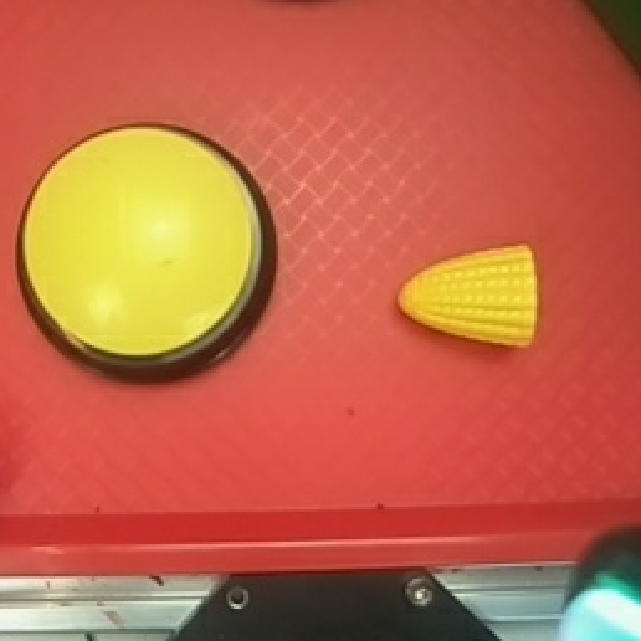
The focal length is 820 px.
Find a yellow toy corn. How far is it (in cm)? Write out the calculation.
Position in the image: (473, 294)
Edge pixels: (398, 295), (540, 295)
Span in the image = 540 − 398 = 142 px
Physical span ≈ 4.6 cm
Depth = focal length × physical span / span in the image = 820 × 4.6 / 142 = 26.6 cm
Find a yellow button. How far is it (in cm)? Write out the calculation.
Position in the image: (147, 244)
Edge pixels: (145, 125), (145, 381)
Span in the image = 381 − 125 = 256 px
Physical span ≈ 8.4 cm
Depth = focal length × physical span / span in the image = 820 × 8.4 / 256 = 26.9 cm
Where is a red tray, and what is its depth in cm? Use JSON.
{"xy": [257, 505], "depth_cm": 28.6}
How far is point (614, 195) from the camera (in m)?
0.29
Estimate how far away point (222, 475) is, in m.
0.29
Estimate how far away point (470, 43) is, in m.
0.30
